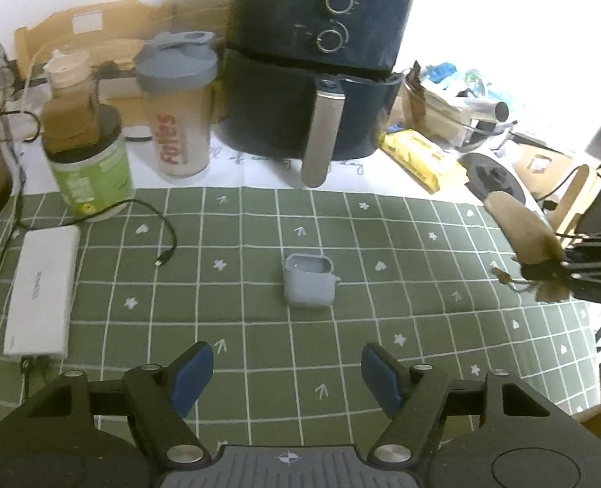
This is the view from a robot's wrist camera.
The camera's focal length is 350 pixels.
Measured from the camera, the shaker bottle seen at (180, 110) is 14.2 inches away.
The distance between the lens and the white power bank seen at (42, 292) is 11.9 inches.
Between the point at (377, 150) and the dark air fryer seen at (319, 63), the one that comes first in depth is the dark air fryer seen at (319, 63).
